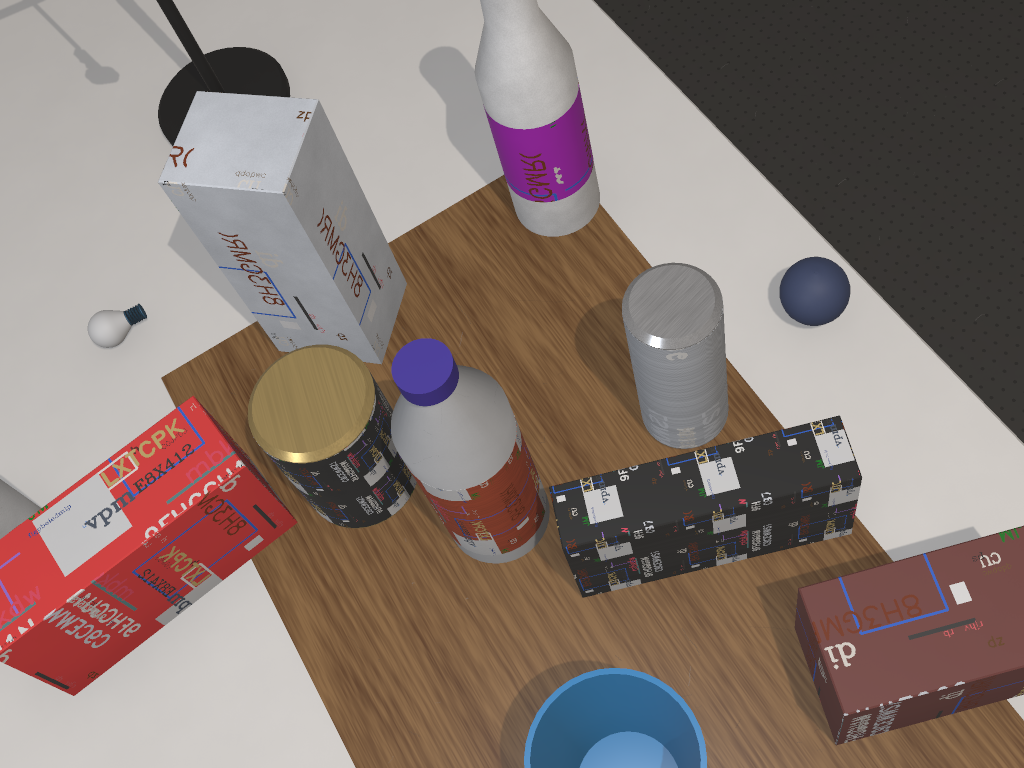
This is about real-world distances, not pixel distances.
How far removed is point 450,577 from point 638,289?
0.215 metres

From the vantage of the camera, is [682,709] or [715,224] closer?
[682,709]

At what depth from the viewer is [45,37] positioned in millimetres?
1015

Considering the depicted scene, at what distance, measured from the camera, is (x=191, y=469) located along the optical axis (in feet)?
2.263

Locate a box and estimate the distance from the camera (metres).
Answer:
(131, 548), 0.673 metres

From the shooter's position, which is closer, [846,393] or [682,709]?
[682,709]

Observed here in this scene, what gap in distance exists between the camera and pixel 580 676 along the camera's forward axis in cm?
60.8

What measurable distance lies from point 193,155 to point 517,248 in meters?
0.247

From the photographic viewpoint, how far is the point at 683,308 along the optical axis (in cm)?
63.1

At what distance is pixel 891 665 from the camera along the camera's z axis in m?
0.588

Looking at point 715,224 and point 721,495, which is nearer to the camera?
point 721,495

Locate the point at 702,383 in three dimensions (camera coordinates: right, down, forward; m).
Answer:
(0.105, 0.000, 0.666)

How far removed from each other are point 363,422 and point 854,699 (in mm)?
291

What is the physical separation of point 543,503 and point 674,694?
0.157m

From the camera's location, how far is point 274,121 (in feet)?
2.173

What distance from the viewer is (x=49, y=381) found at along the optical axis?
85.0 cm

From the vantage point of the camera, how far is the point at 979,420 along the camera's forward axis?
2.347 ft

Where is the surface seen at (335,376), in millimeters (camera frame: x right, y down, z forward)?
(-99, -4, 678)
